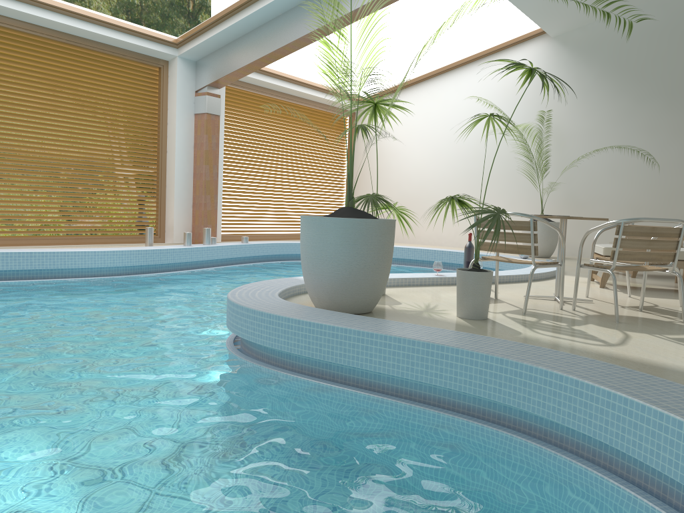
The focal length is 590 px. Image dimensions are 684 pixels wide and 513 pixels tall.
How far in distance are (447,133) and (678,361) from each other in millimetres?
10153

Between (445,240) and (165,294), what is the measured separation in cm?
780

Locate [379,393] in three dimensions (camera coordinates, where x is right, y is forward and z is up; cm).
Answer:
(20, 308, -71)

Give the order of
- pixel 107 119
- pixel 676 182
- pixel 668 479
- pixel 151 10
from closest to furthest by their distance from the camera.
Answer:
pixel 668 479, pixel 107 119, pixel 676 182, pixel 151 10

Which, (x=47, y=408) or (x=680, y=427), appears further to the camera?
(x=47, y=408)

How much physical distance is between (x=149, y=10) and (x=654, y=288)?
1807cm

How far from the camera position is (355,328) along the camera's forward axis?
3107mm

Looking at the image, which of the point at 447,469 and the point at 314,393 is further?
the point at 314,393

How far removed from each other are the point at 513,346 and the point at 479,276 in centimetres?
113

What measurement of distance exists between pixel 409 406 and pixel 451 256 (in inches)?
289

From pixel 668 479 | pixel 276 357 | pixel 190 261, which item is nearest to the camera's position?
pixel 668 479

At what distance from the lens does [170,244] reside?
978 cm

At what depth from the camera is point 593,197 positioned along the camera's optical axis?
11.0 m

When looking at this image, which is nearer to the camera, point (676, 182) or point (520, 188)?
point (676, 182)

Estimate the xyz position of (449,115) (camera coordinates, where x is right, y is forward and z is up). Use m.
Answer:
(2.30, 12.60, 2.99)

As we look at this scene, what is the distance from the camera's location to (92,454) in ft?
7.28

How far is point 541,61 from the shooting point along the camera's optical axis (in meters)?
11.4

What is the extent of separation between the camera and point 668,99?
10.2m

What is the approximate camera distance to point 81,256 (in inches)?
276

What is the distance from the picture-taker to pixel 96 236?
29.4 feet

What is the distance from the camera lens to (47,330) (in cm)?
423

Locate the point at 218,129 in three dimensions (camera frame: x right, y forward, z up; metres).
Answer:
(-2.10, 10.03, 2.14)

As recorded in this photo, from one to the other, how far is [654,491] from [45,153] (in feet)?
28.4
